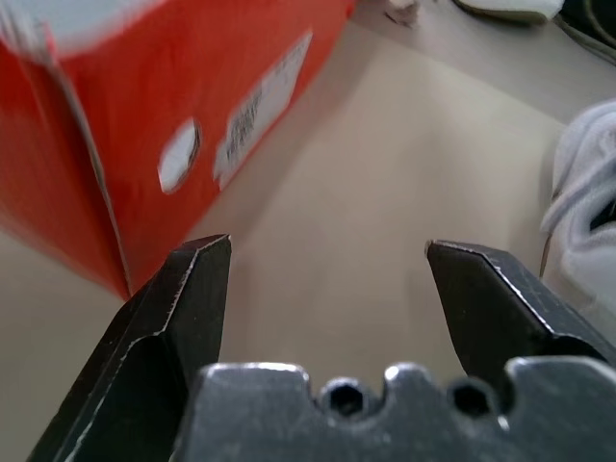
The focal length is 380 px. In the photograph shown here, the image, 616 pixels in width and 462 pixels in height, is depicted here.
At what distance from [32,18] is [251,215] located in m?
0.090

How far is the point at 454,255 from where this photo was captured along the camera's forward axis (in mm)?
88

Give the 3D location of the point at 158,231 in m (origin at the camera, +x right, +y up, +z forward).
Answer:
(-0.038, 0.000, 0.099)

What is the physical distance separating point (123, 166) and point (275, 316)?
6.4 cm

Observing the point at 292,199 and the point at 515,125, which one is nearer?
the point at 292,199

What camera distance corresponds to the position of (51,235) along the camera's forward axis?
9.5cm

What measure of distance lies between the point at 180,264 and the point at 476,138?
0.176 m

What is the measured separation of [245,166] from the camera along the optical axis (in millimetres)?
147

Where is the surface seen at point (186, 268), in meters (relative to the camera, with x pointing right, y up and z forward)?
(-0.023, -0.007, 0.075)

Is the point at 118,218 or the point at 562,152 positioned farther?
the point at 562,152

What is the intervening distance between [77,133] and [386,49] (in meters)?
0.207

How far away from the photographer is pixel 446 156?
0.182 metres

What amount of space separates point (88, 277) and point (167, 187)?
3.8 centimetres

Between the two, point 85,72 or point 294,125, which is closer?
point 85,72

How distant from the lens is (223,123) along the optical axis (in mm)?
108

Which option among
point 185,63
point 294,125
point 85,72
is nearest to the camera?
point 85,72

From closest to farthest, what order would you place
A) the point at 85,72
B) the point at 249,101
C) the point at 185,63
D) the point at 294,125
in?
the point at 85,72 < the point at 185,63 < the point at 249,101 < the point at 294,125

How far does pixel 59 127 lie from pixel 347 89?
0.516 feet

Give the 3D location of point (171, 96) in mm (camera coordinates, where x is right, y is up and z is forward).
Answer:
(-27, 28, 79)

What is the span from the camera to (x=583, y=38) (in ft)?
0.957

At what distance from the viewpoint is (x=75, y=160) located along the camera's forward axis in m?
0.064

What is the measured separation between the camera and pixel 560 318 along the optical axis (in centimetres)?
6.2

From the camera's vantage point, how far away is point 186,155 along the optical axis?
9.6 cm
